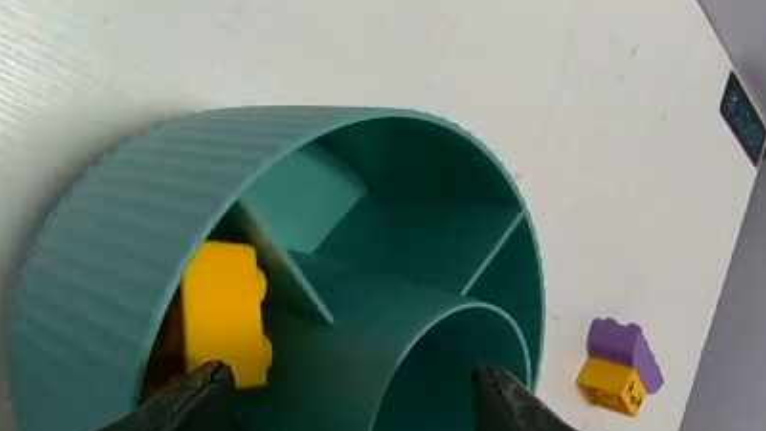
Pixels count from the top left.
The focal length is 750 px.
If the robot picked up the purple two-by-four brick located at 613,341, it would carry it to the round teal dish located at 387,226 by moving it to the left in the frame.
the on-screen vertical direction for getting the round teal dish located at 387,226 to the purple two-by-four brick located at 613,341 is down
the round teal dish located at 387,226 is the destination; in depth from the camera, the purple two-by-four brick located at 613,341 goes closer
